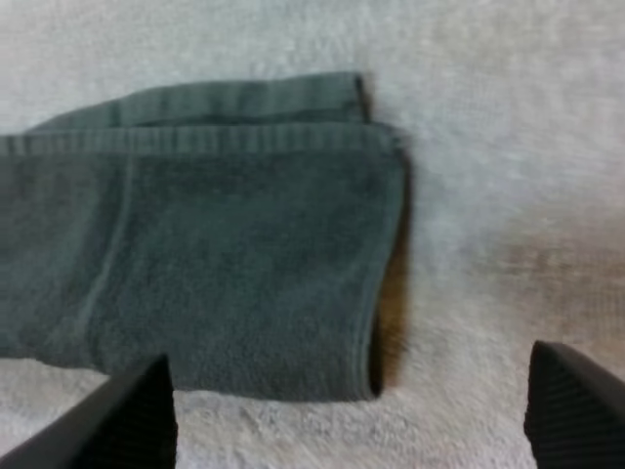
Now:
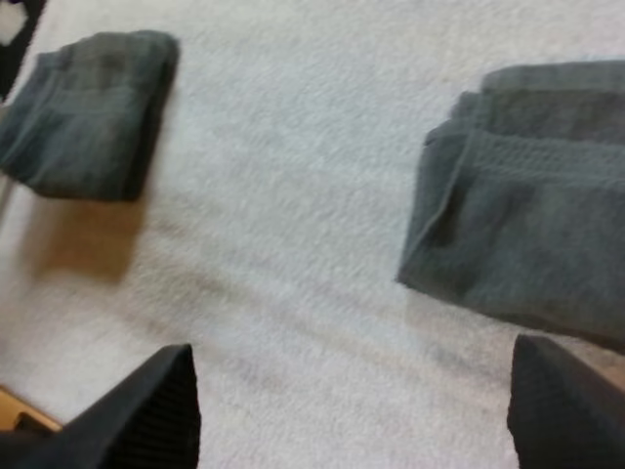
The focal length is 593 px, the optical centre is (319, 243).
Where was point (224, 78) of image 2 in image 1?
out of view
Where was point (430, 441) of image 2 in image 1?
out of view
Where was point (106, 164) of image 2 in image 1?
out of view
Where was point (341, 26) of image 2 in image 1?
out of view
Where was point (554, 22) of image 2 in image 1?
out of view
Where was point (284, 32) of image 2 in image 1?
out of view
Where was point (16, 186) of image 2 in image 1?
out of view
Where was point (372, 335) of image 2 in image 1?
hidden
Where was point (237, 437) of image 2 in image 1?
out of view
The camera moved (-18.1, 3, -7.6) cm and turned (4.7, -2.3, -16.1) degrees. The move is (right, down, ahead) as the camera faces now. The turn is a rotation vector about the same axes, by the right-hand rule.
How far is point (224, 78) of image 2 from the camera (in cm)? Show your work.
Match in image 1: out of view, so can't triangulate
Depth by eye ≈ 53.9 cm
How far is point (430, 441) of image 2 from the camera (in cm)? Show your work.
Match in image 1: out of view, so can't triangulate
Depth by eye ≈ 38.2 cm
